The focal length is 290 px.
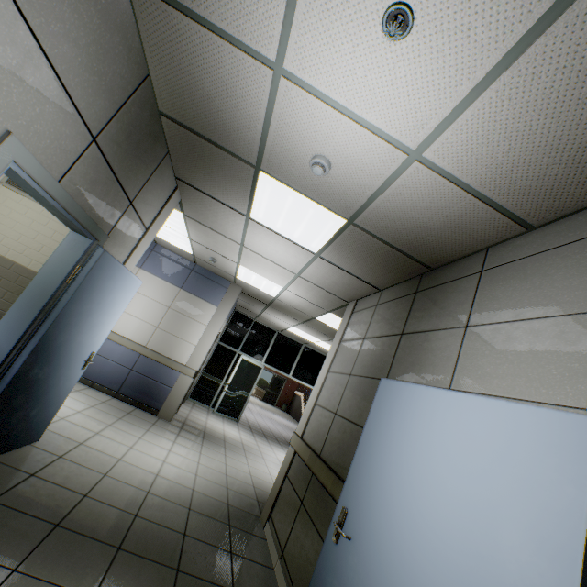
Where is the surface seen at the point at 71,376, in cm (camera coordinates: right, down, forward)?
(-242, 91, 321)

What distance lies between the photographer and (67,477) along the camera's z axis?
2.87 m

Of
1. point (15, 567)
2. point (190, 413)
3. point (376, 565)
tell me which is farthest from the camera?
point (190, 413)

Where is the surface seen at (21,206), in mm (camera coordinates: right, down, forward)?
(-3116, -993, 3363)

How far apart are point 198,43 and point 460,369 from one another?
2.75m

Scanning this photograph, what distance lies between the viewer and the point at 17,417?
105 inches

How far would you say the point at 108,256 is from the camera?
282 cm

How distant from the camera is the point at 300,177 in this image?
8.45 ft

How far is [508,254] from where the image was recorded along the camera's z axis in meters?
2.15

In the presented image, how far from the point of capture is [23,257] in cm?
327

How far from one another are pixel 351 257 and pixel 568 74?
232 cm

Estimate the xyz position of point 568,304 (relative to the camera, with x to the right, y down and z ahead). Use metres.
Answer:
(1.47, 0.06, 1.57)

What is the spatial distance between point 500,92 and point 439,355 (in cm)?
171

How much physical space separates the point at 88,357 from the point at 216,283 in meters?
3.81

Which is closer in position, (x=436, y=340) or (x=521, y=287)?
(x=521, y=287)

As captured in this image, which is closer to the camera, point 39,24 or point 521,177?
point 39,24

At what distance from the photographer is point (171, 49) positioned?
198 cm

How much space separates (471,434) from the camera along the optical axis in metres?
1.56

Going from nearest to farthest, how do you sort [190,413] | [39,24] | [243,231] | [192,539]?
[39,24] < [192,539] < [243,231] < [190,413]

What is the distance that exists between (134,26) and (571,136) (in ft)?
8.69

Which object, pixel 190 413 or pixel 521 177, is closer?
pixel 521 177

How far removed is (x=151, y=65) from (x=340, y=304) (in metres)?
3.99

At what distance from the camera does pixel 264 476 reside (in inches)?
221
